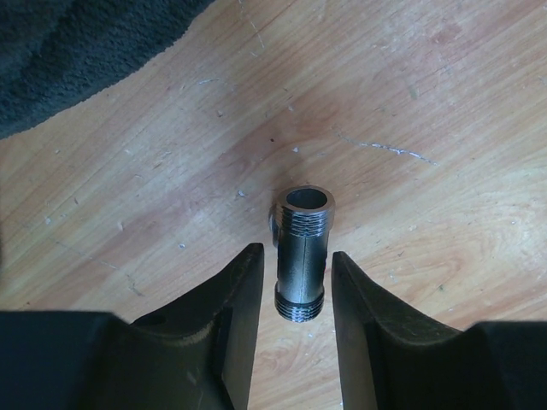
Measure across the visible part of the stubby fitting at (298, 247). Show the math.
Actual size ≈ 5.2 cm
Edges: (290, 320), (305, 186)
Size in pixels = √((305 − 290)² + (320 − 186)²) = 135 px
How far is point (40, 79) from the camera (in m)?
0.084
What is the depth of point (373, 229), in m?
0.161
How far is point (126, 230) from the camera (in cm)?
16.0
